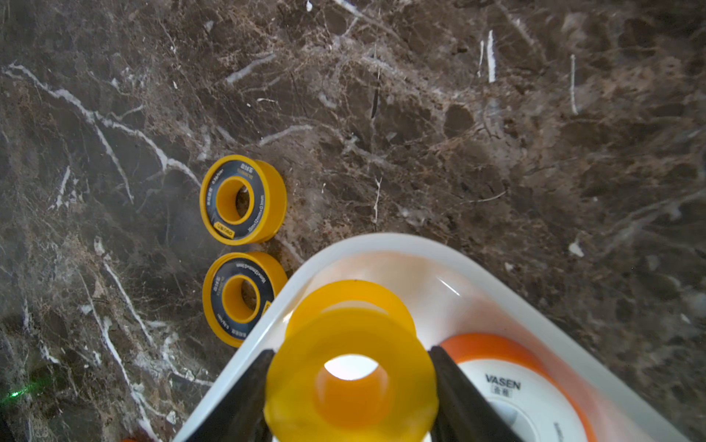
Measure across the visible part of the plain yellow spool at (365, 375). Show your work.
True size ≈ 5.2 cm
Opposite edges: (267, 375), (435, 375)
Size in pixels = 435 - 267 = 168 px
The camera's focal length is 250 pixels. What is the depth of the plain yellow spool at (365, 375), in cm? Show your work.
Distance from the camera = focal length · true size / size in pixels = 250 · 5.2 / 168 = 7.7 cm
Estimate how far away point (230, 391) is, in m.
0.070
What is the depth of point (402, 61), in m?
0.148
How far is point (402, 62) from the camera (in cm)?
14.8
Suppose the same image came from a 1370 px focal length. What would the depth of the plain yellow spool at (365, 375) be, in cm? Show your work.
Distance from the camera = focal length · true size / size in pixels = 1370 · 5.2 / 168 = 42.4 cm
